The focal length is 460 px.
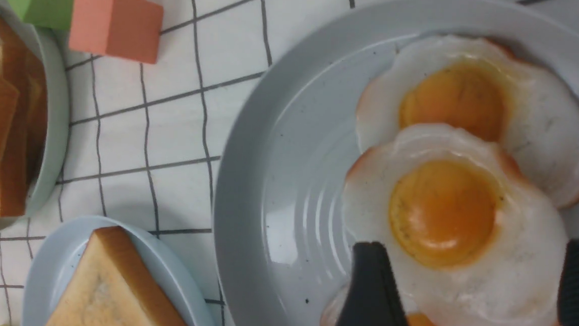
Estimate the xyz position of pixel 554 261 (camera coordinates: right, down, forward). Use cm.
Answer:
(8.6, 3.2, 14.9)

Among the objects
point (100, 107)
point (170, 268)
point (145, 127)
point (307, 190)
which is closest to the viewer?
point (307, 190)

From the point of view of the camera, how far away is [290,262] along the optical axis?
0.226 metres

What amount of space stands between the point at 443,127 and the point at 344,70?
56 mm

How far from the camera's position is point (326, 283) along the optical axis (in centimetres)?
21.4

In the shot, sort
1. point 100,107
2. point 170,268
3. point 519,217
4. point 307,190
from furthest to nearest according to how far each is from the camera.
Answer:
point 100,107
point 170,268
point 307,190
point 519,217

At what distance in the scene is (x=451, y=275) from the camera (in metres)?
0.169

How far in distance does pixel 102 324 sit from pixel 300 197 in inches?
6.38

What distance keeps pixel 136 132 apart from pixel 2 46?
120 mm

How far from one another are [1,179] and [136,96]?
0.381 ft

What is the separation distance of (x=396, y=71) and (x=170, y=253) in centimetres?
16.7

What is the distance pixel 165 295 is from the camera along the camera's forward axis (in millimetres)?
274

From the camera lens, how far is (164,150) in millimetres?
281

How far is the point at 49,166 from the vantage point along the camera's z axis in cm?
32.4

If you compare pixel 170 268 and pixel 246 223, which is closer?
pixel 246 223

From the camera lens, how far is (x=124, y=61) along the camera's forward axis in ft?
0.988

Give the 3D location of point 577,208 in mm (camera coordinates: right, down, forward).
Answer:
(99, 16, 157)

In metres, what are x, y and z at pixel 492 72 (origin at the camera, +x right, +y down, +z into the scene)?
(0.074, -0.033, 0.167)

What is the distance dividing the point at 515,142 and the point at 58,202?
0.313 m

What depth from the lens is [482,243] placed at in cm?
15.9

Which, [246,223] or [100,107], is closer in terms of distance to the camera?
[246,223]

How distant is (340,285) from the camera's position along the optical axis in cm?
20.9

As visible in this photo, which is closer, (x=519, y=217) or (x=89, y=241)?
(x=519, y=217)
